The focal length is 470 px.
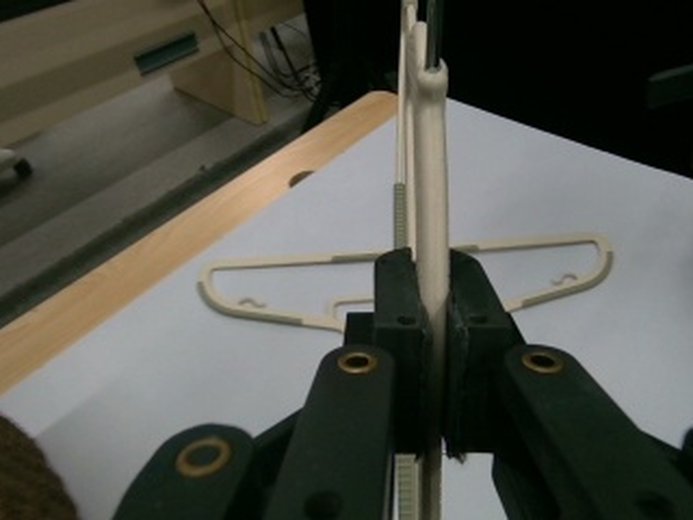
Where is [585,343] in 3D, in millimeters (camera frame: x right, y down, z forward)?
(206, 72, 391)

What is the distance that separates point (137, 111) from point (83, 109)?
665 millimetres

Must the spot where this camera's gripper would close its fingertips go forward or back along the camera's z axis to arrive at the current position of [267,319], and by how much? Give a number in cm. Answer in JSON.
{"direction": "forward", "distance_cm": 32.5}

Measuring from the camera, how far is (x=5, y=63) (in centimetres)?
119.9

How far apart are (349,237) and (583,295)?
0.239 metres

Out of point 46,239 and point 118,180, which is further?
point 118,180

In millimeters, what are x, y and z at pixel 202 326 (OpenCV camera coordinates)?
(-132, 61, 441)

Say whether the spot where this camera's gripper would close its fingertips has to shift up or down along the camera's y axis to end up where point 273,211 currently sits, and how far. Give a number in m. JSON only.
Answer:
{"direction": "up", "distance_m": 0.063}

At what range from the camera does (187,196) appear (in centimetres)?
158.9

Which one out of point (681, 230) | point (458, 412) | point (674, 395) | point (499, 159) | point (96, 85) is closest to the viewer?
point (458, 412)

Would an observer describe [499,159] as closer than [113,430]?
No

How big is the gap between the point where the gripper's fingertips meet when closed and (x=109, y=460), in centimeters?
34.7

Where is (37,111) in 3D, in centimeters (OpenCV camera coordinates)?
(-82.4, -39.8, 130.1)

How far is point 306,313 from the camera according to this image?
0.435 m

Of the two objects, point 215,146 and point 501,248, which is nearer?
point 501,248

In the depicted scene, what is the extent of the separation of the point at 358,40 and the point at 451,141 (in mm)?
1075

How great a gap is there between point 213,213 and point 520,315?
37.6 cm

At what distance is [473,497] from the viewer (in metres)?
0.319

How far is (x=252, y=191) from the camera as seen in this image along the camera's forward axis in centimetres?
60.6

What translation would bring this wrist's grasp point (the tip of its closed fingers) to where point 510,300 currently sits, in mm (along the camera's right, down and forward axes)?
(133, 29, 310)

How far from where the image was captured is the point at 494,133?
620 millimetres

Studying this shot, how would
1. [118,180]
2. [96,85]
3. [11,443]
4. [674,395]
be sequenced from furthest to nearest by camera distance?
[118,180]
[96,85]
[674,395]
[11,443]

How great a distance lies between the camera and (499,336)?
2.96 inches

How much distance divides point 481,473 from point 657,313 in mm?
224

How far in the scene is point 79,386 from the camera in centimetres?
40.9

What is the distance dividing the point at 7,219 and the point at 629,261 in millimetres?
1784

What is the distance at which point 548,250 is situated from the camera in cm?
46.7
